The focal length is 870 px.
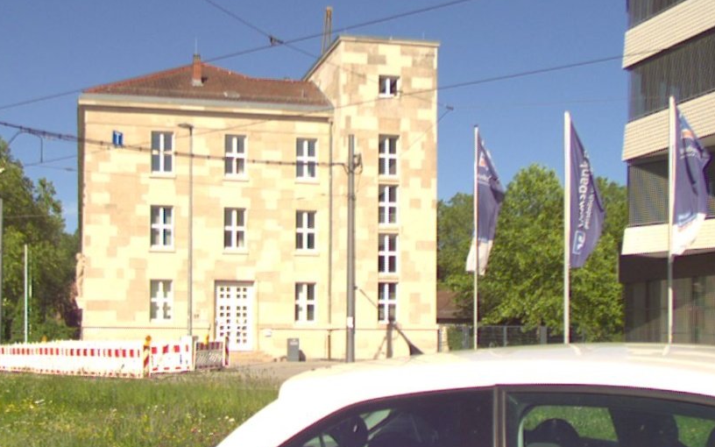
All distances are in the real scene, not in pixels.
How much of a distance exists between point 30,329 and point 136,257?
37.5 feet

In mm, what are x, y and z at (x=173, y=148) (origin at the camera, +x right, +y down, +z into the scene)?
(-8983, -3549, 42190)

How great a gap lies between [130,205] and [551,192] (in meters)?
38.4

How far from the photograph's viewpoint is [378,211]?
142ft

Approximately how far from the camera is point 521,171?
73.3 metres

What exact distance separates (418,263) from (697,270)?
12.4 meters

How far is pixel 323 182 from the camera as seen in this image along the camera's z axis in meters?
44.3

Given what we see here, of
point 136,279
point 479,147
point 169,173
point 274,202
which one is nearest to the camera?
point 479,147

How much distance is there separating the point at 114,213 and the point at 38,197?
3058cm

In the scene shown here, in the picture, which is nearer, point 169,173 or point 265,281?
point 265,281

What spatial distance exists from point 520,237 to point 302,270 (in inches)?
1102

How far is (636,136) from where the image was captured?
3705cm

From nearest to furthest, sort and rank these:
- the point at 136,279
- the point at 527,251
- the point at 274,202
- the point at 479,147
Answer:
the point at 479,147 → the point at 136,279 → the point at 274,202 → the point at 527,251

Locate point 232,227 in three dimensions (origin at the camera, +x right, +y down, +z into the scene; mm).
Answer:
(-6170, 155, 42758)

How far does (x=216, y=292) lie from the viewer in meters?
42.2

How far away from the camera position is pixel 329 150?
44.5m

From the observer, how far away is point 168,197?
41.8 m

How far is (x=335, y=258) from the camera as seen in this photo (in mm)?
43271

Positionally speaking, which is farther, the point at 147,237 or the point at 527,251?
the point at 527,251

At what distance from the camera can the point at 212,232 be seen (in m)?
42.2

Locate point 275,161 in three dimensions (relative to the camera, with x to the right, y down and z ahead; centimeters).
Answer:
(-416, -297, 4374)

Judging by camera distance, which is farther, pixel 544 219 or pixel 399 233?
pixel 544 219

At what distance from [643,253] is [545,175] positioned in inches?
1436
